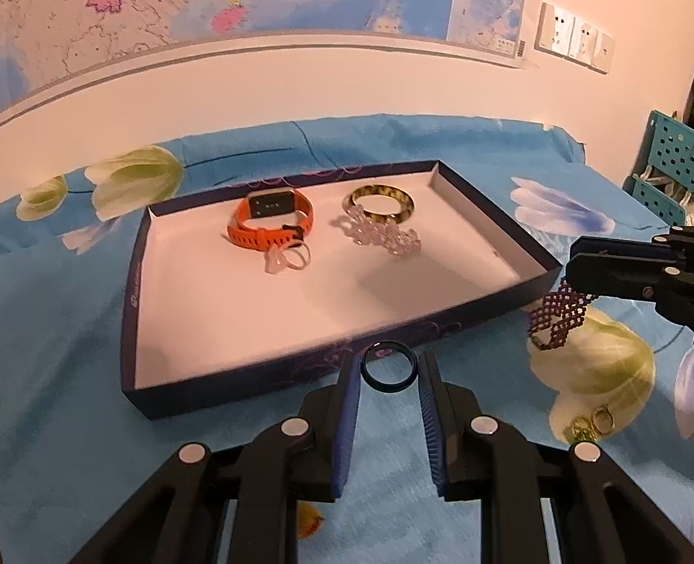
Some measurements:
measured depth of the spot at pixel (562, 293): 14 centimetres.
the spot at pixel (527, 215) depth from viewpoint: 32 centimetres.
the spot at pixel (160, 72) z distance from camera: 28 centimetres.
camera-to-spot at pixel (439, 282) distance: 25 centimetres.
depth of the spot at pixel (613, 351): 20 centimetres.
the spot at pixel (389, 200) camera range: 33 centimetres.
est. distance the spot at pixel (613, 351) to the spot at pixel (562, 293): 12 centimetres.
